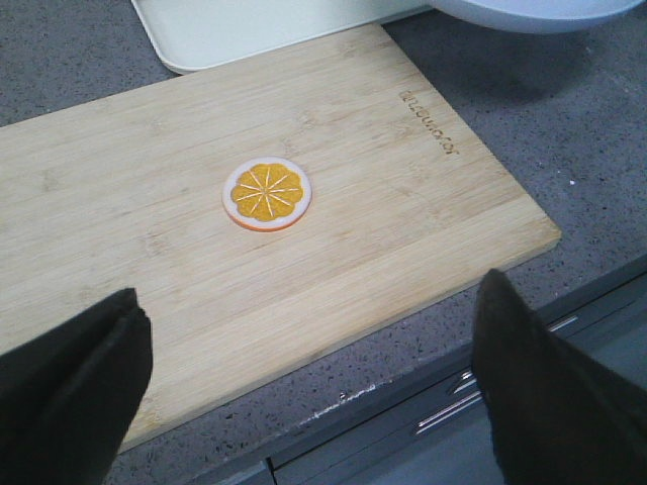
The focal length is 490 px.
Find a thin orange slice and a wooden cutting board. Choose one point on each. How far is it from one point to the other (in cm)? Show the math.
Thin orange slice: pixel (268, 191), depth ≈ 31.8 cm
Wooden cutting board: pixel (113, 181), depth ≈ 32.3 cm
Gap across the image ≈ 10.1 cm
Depth gap = 32.3 - 31.8 = 0.5 cm
Total distance = √(gap across the image² + depth gap²) = √(10.1² + 0.5²) = 10.1 cm
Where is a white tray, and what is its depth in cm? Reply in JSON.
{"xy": [196, 34], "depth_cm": 43.0}
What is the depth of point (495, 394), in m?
0.097
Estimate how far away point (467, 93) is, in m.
0.402
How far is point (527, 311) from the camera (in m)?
0.092
